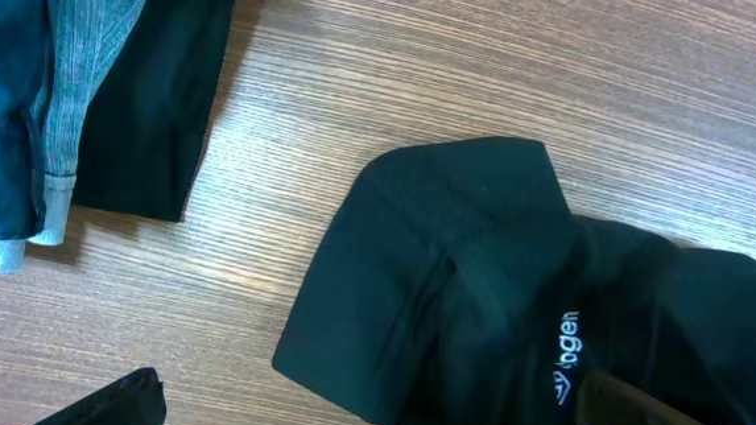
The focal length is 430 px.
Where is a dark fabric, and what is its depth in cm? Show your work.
Pixel: (152, 103)
Edges: (99, 88), (208, 115)
Size in pixels = sqrt((208 - 99)**2 + (115 - 88)**2) = 112 px
Actual size ~ 5.0 cm
Depth = focal length * actual size / size in pixels = 430 * 5.0 / 112 = 19.2 cm
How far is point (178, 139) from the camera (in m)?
0.212
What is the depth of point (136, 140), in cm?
19.5
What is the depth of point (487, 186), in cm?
22.6
